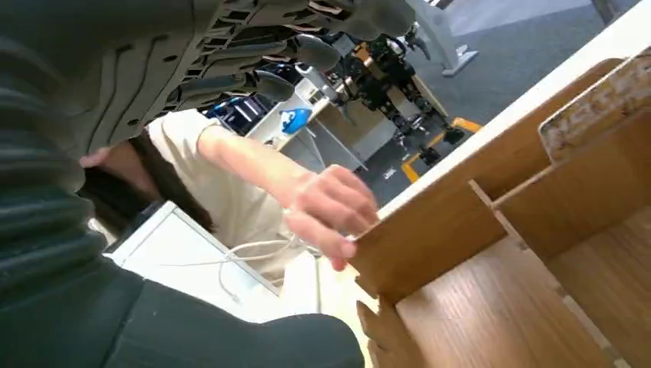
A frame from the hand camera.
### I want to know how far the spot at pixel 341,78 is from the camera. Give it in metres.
2.337 m

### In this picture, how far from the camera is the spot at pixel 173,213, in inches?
20.8 in

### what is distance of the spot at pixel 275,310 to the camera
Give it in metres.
0.529 m

